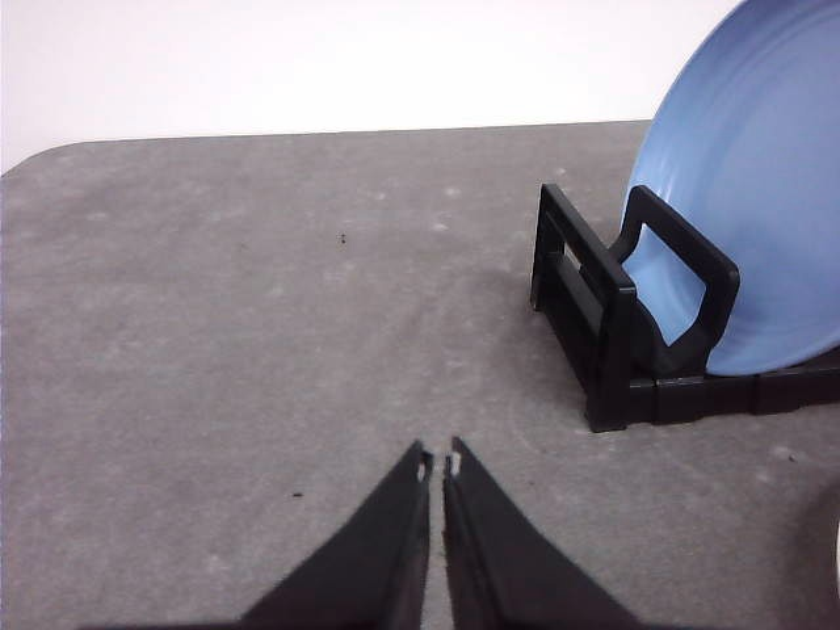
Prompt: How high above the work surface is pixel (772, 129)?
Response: 0.111 m.

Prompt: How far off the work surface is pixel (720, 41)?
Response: 0.146 m.

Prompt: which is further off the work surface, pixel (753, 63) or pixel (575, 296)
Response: Pixel (753, 63).

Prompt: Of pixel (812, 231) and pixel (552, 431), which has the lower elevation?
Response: Pixel (552, 431).

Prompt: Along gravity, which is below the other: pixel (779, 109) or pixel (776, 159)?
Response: Pixel (776, 159).

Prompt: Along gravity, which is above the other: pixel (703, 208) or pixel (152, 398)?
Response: Pixel (703, 208).

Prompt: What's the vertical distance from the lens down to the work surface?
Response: 0.207 m.

